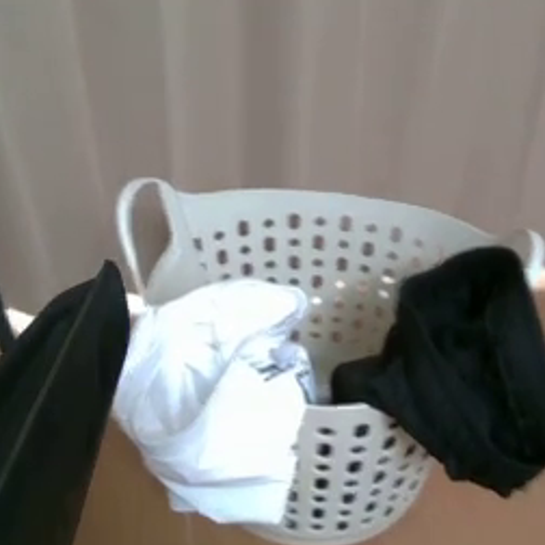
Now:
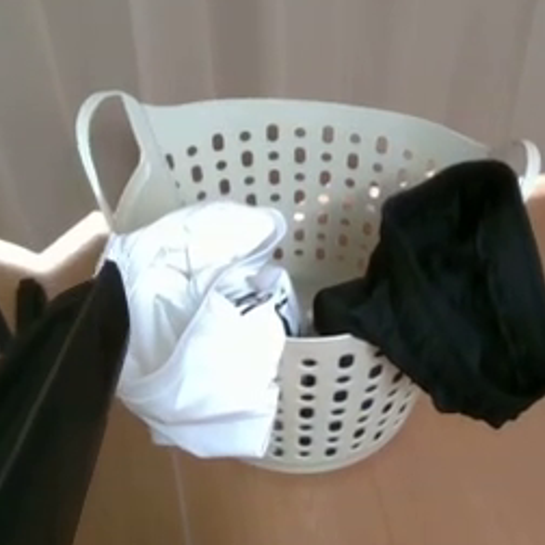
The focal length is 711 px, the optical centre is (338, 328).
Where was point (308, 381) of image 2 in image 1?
[323, 450]
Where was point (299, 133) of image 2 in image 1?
[319, 221]
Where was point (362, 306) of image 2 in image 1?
[378, 377]
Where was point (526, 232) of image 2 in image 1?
[532, 315]
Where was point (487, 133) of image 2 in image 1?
[494, 225]
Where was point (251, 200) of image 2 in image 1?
[273, 281]
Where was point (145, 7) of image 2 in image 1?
[183, 107]
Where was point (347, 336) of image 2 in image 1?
[363, 405]
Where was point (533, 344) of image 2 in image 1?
[539, 418]
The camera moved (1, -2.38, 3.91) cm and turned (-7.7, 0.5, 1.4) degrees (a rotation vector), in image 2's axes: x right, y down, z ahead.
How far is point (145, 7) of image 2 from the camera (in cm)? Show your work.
Match in image 1: (183, 107)
Lens distortion: small
Corrected for the turn = (183, 107) rotated by (7.7, -0.5, -1.4) degrees = (161, 1)
Disparity in x = 161 - 145 = 16 px
Pixels from centre = 161 - 338 = -177 px
Depth = (focal length * move right - pixels from centre * move ahead) / disparity = (711 * 1 - (-177) * 3.91) / 16 = (711 - (-692.07)) / 16 = 1403.07 / 16 = 87.7 cm
